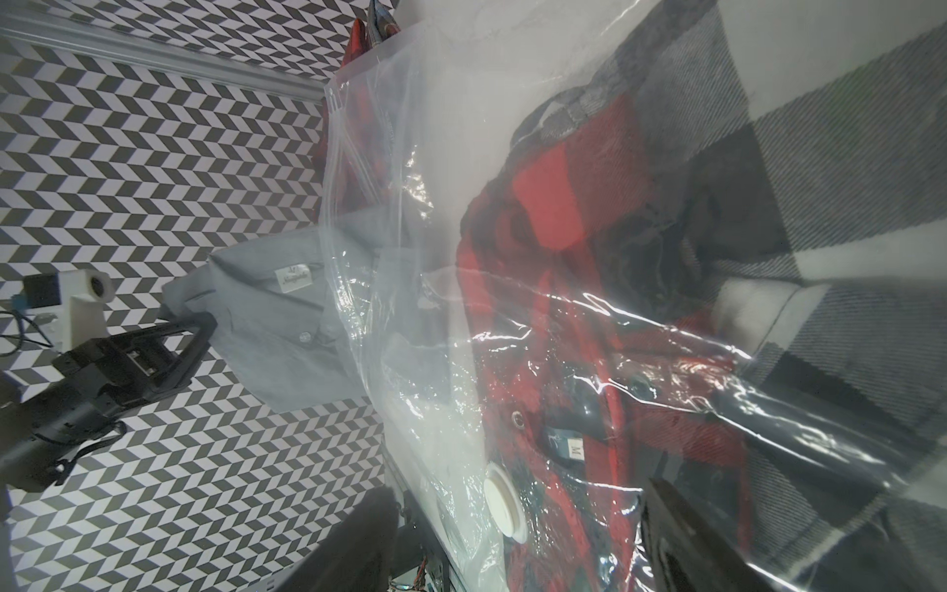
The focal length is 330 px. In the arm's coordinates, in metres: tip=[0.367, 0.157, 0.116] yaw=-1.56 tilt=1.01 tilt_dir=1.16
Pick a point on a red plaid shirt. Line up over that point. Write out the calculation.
Red plaid shirt: at (609, 375)
Spot straight below the gripper: (651, 422)
Offset right in the image ≈ -0.018 m
Offset up in the image ≈ 0.015 m
Image right, in the arm's axes = (cos(yaw), sin(yaw)) = (cos(-1.56), sin(-1.56)) = (0.011, -1.000)
Image up, in the arm's axes = (-sin(yaw), cos(yaw)) = (1.000, 0.011)
Move = offset right · image right + offset up · image up = -0.018 · (0.011, -1.000) + 0.015 · (1.000, 0.011) = (0.015, 0.018) m
Target = tip + move = (0.367, 0.157) + (0.015, 0.018) = (0.382, 0.175) m
Distance to move = √(0.015² + 0.018²) = 0.023 m
Lined up before the move (within 0.02 m)? 0.023 ≥ 0.02, so no
